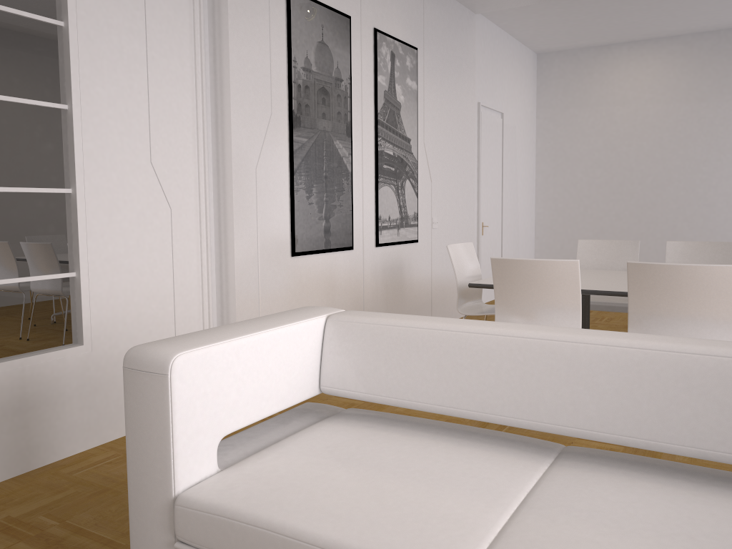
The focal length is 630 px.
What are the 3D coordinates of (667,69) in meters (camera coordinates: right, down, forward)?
(4.13, -2.63, 8.69)

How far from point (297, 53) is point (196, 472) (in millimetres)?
3284

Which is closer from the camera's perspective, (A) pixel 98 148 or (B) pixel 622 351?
(B) pixel 622 351

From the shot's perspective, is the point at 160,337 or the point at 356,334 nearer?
the point at 356,334

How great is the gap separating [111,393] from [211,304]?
0.80 metres

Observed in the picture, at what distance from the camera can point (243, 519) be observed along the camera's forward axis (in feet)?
4.67

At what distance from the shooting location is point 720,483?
153 centimetres

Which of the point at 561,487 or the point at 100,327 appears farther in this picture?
the point at 100,327

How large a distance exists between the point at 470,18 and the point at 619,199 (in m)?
3.81

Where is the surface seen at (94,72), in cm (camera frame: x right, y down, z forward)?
(-135, -94, 315)

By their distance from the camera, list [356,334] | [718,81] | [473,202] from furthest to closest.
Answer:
[718,81], [473,202], [356,334]

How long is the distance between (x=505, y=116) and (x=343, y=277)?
4.58m

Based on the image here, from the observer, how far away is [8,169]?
9.35ft

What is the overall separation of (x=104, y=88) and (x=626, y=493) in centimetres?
295

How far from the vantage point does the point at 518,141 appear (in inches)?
353

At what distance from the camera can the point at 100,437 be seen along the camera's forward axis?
10.7 ft

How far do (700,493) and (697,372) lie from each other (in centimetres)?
28

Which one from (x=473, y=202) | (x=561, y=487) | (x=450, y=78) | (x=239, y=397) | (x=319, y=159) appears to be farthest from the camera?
(x=473, y=202)

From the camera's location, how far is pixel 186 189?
369cm

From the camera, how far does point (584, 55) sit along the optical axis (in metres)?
9.24

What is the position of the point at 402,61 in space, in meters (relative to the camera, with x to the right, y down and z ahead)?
(0.32, -1.75, 5.54)

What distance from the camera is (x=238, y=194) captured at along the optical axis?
3836 millimetres

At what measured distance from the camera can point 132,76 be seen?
3.35m
